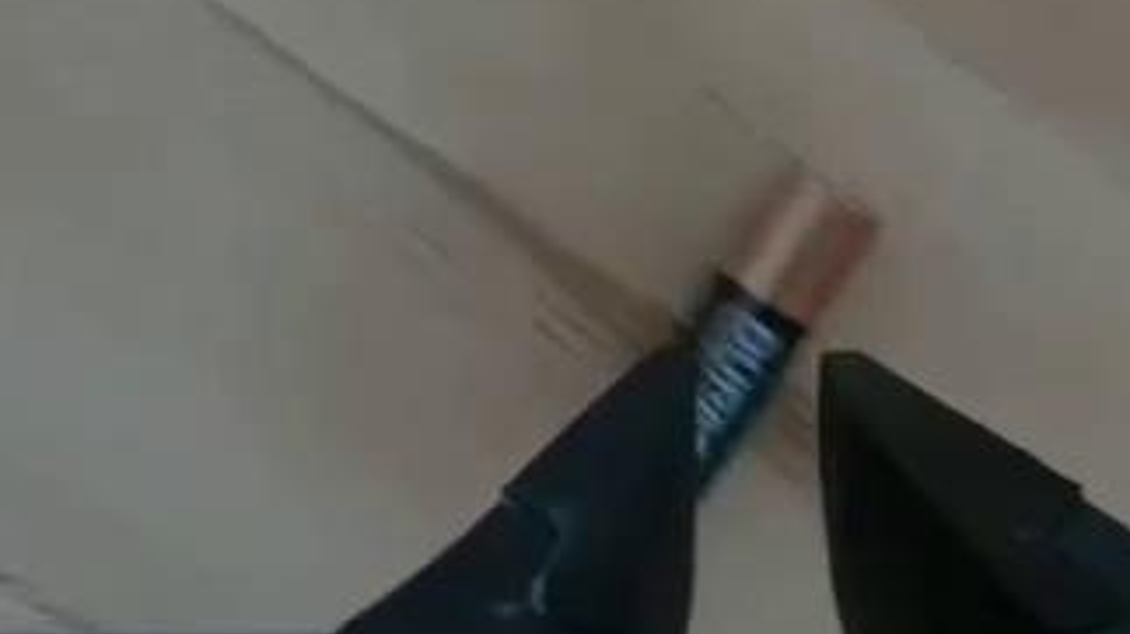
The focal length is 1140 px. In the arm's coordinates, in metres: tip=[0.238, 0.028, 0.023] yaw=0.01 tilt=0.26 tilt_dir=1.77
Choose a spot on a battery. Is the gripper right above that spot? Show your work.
Battery: at (774, 299)
Where the gripper would land: (754, 328)
Error right in the picture ≈ 0.003 m
Error up in the picture ≈ 0.004 m
Picture right, in the arm's axes = (cos(yaw), sin(yaw)) = (cos(0.01), sin(0.01)) = (1.000, 0.010)
Picture up, in the arm's axes = (-sin(yaw), cos(yaw)) = (-0.010, 1.000)
Move = error right × picture right + error up × picture up = 0.003 × (1.000, 0.010) + 0.004 × (-0.010, 1.000) = (0.003, 0.004) m
New position = tip + move = (0.238, 0.028) + (0.003, 0.004) = (0.241, 0.032) m
Distance to move = √(0.003² + 0.004²) = 0.005 m
Lined up (within 0.02 m)? 0.005 < 0.02, so yes
